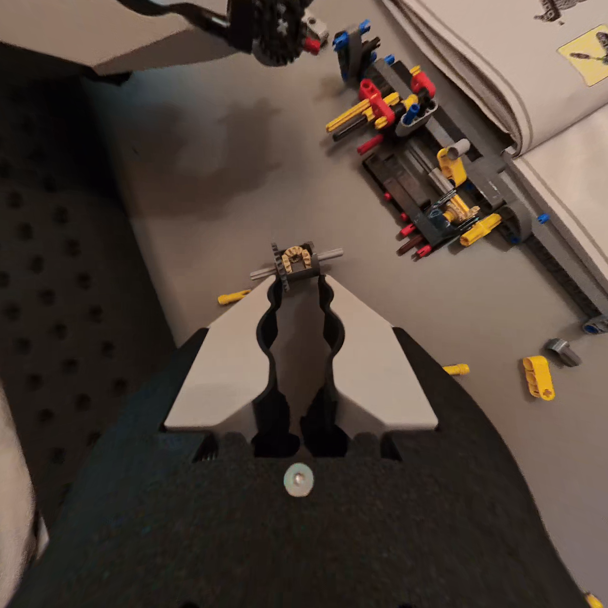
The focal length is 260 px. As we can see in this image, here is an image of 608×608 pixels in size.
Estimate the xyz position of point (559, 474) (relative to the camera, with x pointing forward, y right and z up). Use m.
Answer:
(0.143, 0.143, -0.096)

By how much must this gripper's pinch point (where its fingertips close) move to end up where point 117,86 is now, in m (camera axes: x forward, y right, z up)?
(0.026, -0.130, 0.137)

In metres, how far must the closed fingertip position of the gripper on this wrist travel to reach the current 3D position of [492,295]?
0.114

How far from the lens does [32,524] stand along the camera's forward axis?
188mm

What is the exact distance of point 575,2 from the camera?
15.0 centimetres

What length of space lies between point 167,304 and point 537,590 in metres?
0.182

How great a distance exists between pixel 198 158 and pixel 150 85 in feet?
0.213

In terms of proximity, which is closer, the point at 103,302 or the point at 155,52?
the point at 155,52

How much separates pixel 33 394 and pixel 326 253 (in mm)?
184

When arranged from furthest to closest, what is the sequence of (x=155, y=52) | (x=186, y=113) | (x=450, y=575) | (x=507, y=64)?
1. (x=186, y=113)
2. (x=507, y=64)
3. (x=155, y=52)
4. (x=450, y=575)

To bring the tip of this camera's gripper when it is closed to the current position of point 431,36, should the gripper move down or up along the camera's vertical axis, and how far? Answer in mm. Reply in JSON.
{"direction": "up", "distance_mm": 150}

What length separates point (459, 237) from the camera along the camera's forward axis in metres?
0.156

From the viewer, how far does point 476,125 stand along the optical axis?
0.160 m

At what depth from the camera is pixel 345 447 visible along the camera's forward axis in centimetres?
15.2

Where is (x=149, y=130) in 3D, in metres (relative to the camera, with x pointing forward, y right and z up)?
(0.175, -0.106, 0.118)

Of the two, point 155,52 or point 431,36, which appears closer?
point 155,52

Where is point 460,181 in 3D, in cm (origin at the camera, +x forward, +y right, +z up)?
(15.0, 9.2, 7.2)

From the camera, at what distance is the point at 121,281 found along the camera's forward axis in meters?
0.149

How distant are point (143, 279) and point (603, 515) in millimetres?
295

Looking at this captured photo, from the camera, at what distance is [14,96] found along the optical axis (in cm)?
15.8

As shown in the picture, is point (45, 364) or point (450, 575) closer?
point (450, 575)

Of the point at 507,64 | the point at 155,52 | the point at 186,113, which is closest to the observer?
the point at 155,52

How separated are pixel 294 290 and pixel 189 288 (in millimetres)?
68

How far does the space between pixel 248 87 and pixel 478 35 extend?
0.142 meters

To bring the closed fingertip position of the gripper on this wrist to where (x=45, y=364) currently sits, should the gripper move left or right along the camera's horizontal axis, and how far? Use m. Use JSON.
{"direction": "left", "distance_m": 0.147}

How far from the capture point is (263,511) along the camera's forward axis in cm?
4.5

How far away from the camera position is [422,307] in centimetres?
15.5
